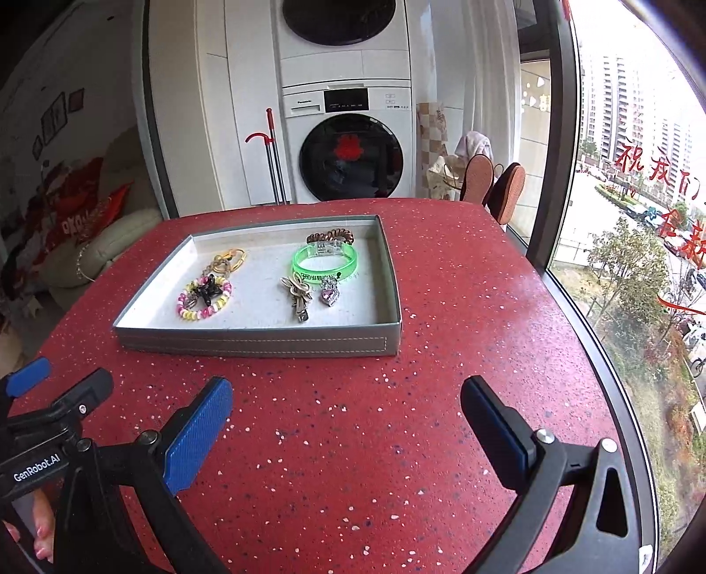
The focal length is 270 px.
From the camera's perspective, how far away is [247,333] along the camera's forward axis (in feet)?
0.650

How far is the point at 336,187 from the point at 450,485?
1304mm

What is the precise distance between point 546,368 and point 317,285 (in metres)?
0.240

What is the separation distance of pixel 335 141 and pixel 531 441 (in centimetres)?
130.1

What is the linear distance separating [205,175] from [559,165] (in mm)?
1384

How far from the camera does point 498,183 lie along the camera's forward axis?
0.776m

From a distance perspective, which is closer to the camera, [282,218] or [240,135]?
[282,218]

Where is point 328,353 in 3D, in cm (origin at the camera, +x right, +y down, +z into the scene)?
(-1.3, 4.1, 21.2)

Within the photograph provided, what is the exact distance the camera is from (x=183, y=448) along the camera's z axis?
6.4 cm

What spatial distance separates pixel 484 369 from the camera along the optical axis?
0.194 m

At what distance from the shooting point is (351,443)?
0.160 metres

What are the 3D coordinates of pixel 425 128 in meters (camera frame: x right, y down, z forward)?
(0.385, -0.839, 1.080)

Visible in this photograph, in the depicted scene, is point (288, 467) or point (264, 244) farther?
point (264, 244)

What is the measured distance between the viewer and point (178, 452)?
0.061m

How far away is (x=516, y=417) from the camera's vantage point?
0.072 metres

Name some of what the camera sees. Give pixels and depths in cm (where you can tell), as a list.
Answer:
- brown coil tie [331, 235]
- pink-and-yellow coil bracelet [201, 311]
- green bangle [324, 263]
- red table [463, 309]: 24.9 cm
- grey tray [260, 345]: 20.8 cm
- heart pendant [330, 292]: 26.2 cm

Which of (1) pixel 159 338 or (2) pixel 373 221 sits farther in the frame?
(2) pixel 373 221

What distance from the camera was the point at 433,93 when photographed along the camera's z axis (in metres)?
0.961
